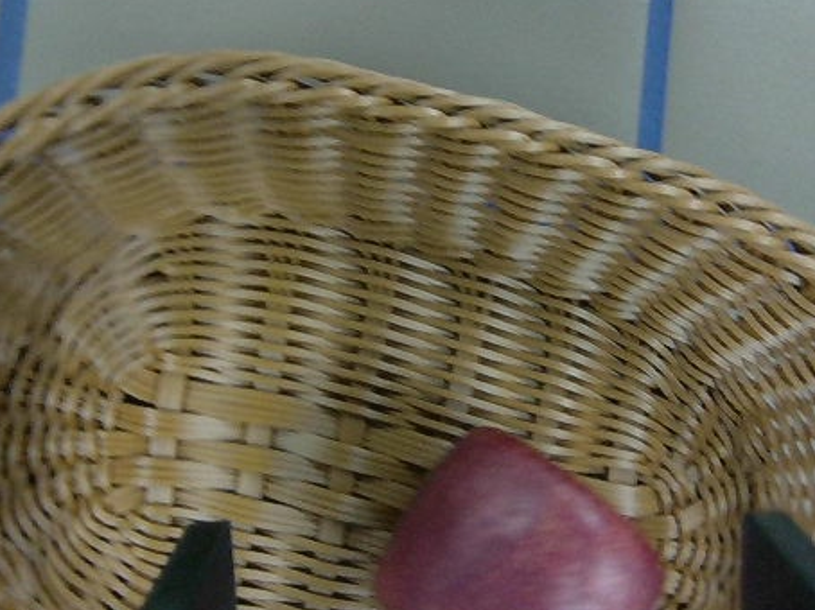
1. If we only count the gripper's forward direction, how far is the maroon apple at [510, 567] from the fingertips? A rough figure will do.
approximately 8 cm
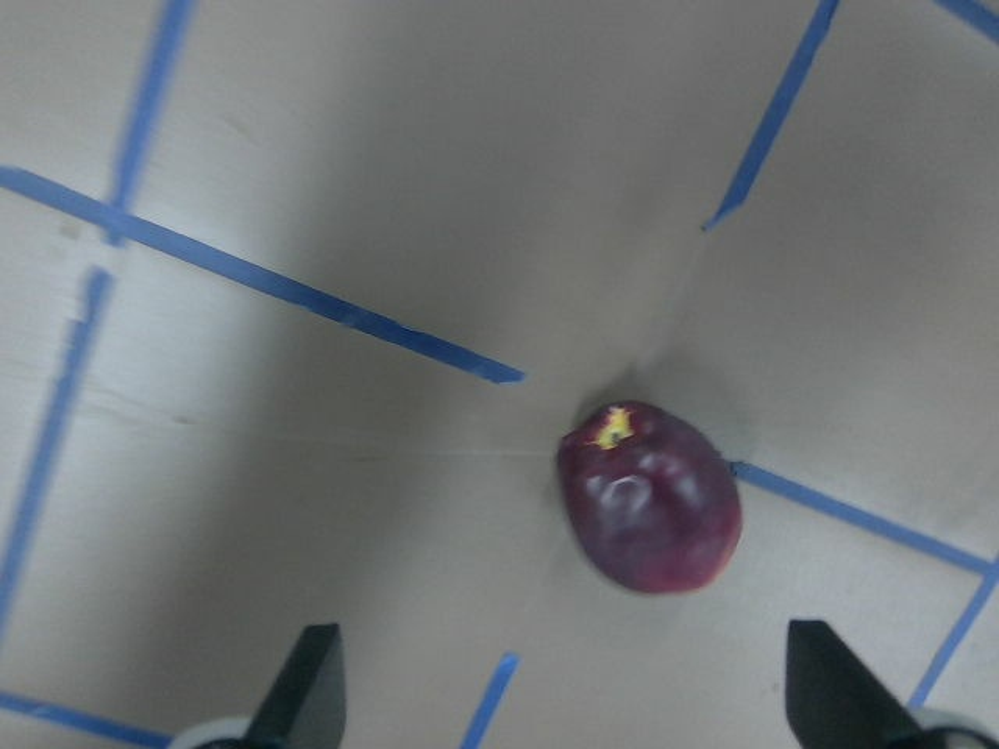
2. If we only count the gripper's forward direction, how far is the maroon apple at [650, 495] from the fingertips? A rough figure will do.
approximately 16 cm
